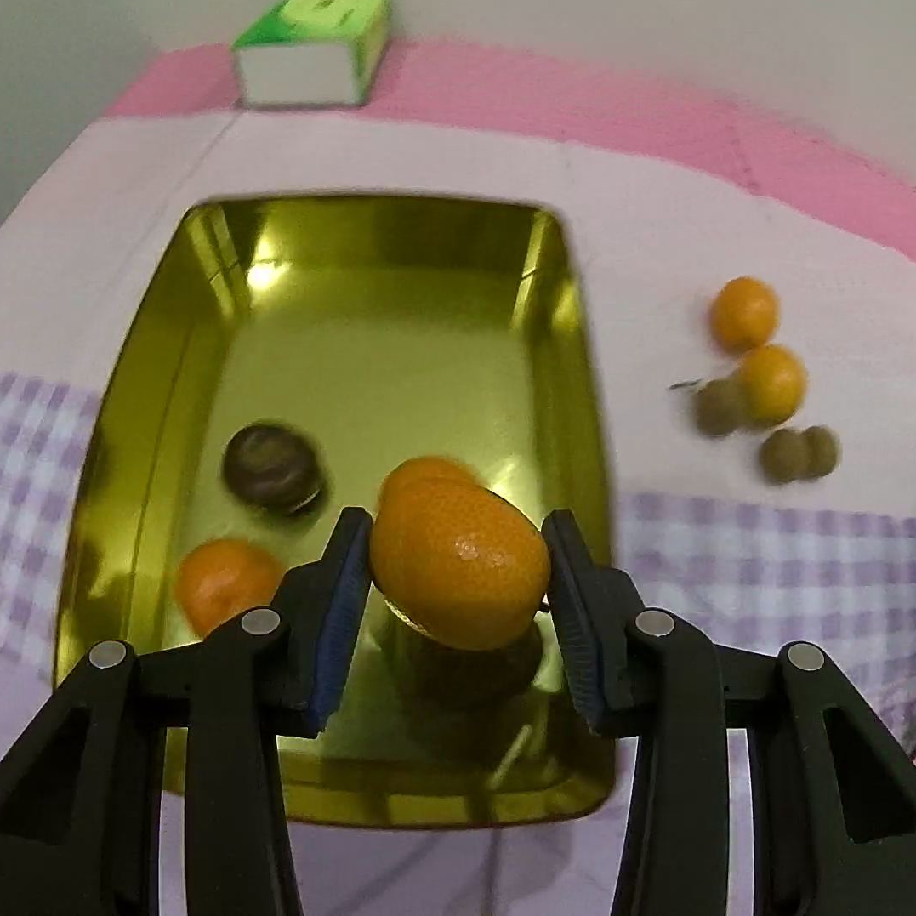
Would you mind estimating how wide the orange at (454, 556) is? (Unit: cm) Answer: 3.8 centimeters
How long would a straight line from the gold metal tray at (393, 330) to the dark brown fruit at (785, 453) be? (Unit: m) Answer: 0.190 meters
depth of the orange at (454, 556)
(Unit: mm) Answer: 97 millimeters
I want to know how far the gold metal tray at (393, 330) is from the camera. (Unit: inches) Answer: 9.4 inches
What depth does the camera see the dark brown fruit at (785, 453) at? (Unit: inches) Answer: 7.9 inches
